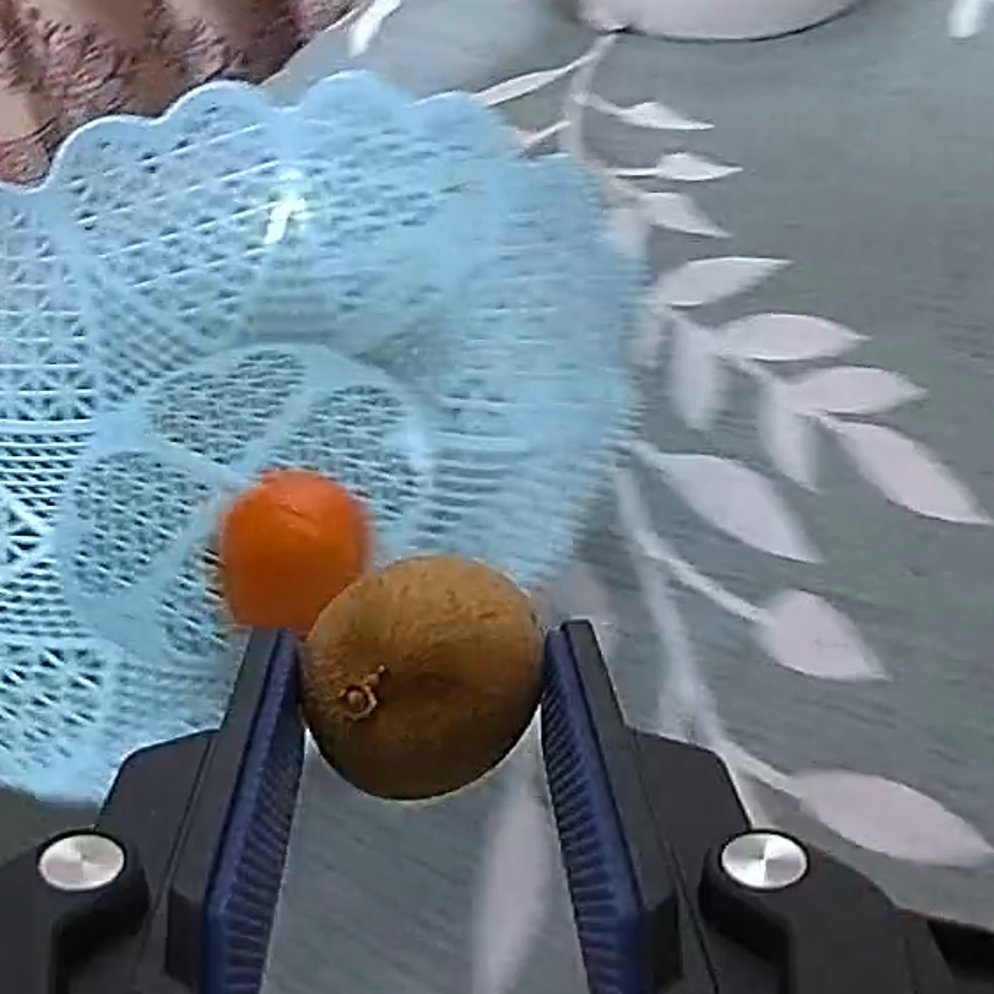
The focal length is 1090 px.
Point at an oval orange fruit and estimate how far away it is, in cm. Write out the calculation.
Pixel: (289, 540)
Edges: (218, 550), (368, 550)
Apparent size = 368 - 218 = 150 px
Real size ≈ 3.1 cm
Distance from the camera = focal length × real size / apparent size = 1090 × 3.1 / 150 = 22.5 cm
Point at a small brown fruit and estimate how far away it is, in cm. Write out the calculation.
Pixel: (427, 660)
Edges: (421, 558), (421, 798)
Apparent size = 798 - 558 = 240 px
Real size ≈ 2.7 cm
Distance from the camera = focal length × real size / apparent size = 1090 × 2.7 / 240 = 12.3 cm
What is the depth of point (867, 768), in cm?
19.4
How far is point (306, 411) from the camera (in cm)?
29.8
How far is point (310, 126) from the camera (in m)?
0.315
